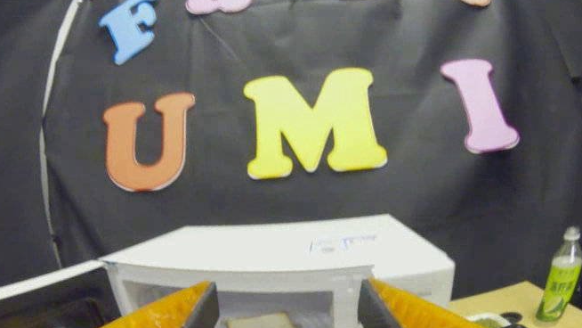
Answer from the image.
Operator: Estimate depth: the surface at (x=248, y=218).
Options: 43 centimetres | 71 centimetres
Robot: 71 centimetres
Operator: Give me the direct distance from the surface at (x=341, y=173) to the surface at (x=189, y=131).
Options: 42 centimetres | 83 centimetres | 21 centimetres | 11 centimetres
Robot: 42 centimetres
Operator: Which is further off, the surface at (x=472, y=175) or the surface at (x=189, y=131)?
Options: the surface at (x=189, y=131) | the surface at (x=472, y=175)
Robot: the surface at (x=189, y=131)
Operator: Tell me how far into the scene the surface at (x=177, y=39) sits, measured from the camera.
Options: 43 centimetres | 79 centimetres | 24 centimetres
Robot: 79 centimetres
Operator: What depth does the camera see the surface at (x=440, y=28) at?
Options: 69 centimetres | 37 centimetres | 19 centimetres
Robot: 69 centimetres
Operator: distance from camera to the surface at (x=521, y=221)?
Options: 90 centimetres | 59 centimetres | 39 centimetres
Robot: 59 centimetres
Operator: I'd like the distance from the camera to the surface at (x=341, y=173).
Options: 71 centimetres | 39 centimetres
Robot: 71 centimetres
